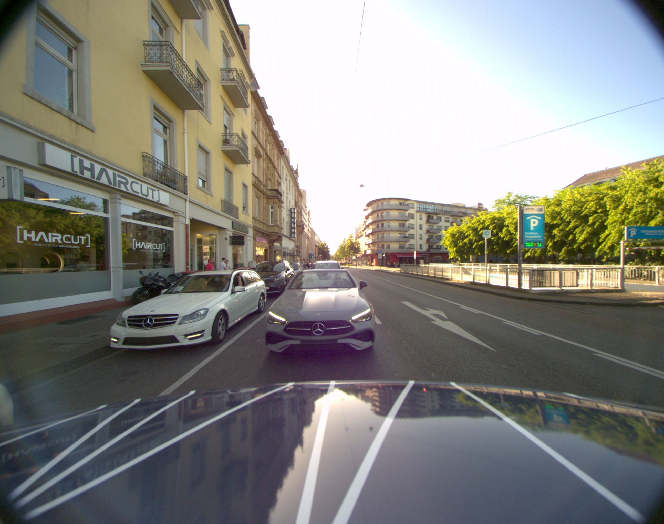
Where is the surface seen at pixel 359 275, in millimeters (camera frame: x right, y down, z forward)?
(2840, 1195, 25694)

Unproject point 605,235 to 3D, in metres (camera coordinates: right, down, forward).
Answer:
(18.44, -1.95, 15.78)

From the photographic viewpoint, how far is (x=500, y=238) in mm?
27601

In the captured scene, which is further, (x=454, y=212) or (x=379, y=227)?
(x=454, y=212)

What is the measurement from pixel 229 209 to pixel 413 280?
599 inches

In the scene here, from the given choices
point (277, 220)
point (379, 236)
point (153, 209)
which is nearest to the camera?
point (153, 209)

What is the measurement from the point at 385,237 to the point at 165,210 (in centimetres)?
5549

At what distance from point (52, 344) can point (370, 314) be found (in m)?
6.32

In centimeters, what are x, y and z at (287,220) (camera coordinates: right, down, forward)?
(-691, -667, 3511)

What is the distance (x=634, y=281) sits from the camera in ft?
50.0

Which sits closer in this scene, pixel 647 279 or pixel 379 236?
pixel 647 279

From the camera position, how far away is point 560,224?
777 inches

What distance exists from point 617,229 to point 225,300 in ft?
76.5

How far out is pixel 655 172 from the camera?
14.5 meters

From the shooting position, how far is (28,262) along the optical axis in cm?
913

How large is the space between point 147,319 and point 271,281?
6.15 metres

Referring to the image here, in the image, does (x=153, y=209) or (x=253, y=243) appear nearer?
(x=153, y=209)

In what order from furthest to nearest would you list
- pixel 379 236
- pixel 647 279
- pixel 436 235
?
pixel 436 235 > pixel 379 236 > pixel 647 279

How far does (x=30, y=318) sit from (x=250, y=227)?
14157 mm

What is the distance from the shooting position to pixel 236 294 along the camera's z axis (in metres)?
5.43

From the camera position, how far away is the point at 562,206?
20.1 meters

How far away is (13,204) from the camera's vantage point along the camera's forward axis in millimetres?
4245

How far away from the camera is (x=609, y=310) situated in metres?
7.77
